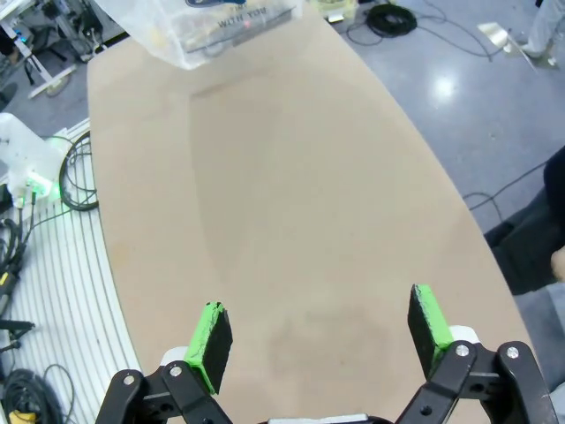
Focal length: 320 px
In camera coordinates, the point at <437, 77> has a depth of 1.41 metres.
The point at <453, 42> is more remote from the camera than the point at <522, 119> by 0.21 metres.
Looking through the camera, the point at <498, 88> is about 1.36 metres away.
